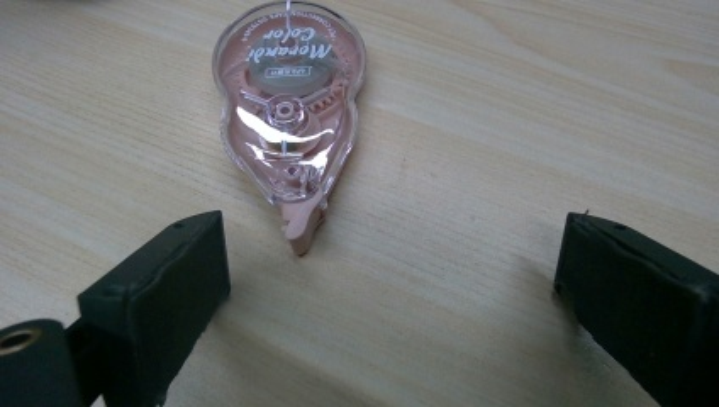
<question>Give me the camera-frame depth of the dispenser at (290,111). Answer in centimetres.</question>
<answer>11.5 centimetres.</answer>
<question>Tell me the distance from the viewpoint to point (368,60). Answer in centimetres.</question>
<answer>14.3 centimetres.</answer>
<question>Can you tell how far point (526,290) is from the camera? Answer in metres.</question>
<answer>0.104 metres.</answer>
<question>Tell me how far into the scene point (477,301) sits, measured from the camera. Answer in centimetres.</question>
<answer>10.2 centimetres.</answer>
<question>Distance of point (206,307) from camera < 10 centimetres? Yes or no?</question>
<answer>Yes.</answer>
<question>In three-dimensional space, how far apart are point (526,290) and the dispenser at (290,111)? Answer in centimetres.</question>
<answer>8.8 centimetres.</answer>
